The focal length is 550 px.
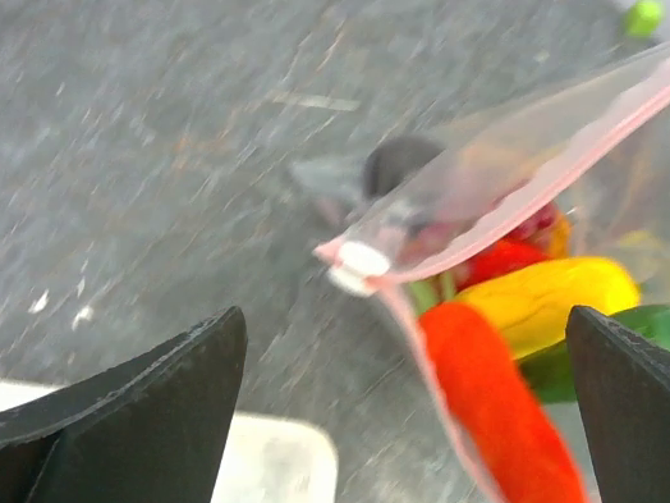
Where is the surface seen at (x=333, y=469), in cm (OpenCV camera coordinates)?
(0.0, 9.6, 24.7)

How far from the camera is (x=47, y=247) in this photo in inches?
14.12

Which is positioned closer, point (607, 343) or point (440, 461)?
point (607, 343)

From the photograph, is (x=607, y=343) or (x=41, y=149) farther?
(x=41, y=149)

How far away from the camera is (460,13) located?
0.51 meters

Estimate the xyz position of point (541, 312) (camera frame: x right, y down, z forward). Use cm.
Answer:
(9.9, 3.0, 25.5)

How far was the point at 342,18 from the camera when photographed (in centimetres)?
47.9

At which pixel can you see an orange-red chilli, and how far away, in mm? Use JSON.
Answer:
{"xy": [495, 411], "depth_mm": 202}

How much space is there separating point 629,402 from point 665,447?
0.01 metres

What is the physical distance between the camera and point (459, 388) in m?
0.22

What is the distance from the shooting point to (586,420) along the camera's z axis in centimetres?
12.5

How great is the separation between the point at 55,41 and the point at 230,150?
0.15 m

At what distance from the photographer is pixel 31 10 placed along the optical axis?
0.43 metres

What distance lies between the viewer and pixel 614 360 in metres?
0.11

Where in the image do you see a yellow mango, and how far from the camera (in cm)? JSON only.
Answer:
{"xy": [555, 303], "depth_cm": 25.4}

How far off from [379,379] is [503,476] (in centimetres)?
16.9

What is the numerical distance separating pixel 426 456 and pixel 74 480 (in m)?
0.29

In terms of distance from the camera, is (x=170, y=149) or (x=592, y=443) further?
(x=170, y=149)

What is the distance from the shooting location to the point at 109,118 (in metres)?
0.40
